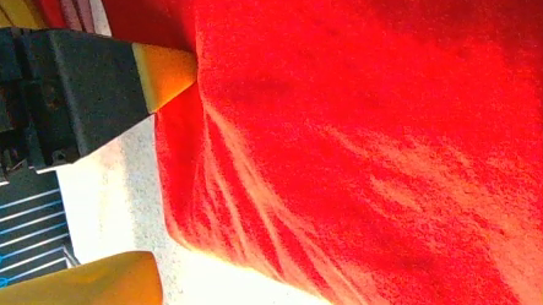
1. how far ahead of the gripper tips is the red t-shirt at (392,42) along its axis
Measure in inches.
around 2.7 in
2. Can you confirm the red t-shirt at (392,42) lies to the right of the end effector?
yes
